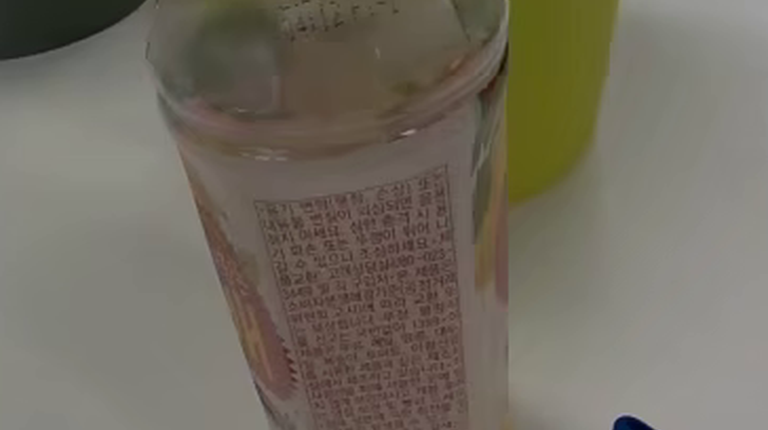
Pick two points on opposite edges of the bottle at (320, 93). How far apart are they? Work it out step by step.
True size: about 6.0 cm
Edge pixels: (176, 140), (508, 34)
Size in the image = sqrt((508 - 176)^2 + (140 - 34)^2) = 349 px
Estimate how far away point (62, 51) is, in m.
0.483
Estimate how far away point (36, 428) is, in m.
0.275
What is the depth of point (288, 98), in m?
0.129
